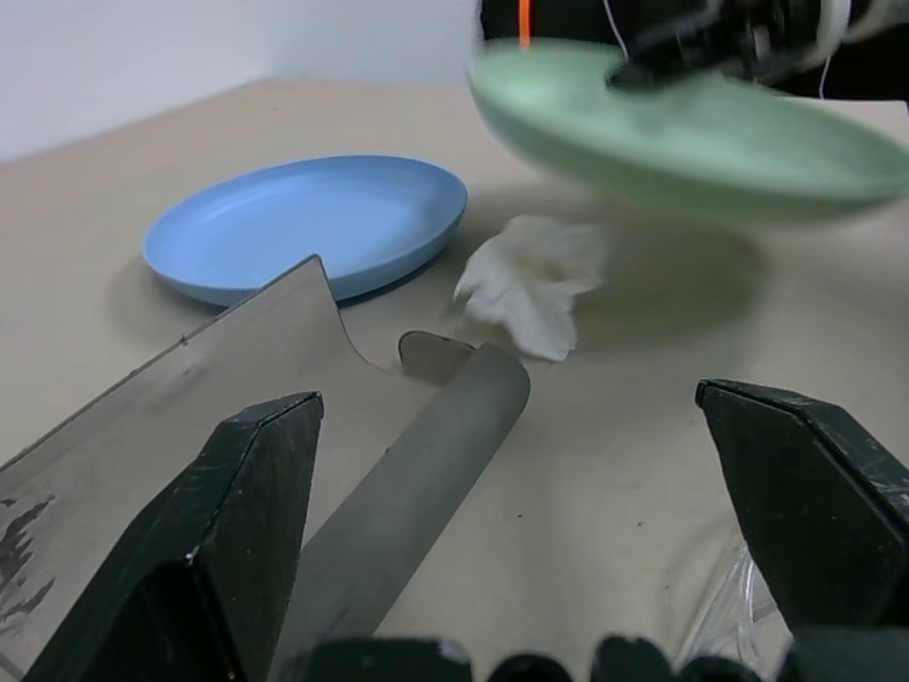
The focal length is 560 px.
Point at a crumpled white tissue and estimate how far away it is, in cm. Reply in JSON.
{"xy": [531, 284], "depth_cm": 25.6}
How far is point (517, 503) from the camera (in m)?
0.18
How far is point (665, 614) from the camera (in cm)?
14.7
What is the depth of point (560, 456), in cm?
19.4
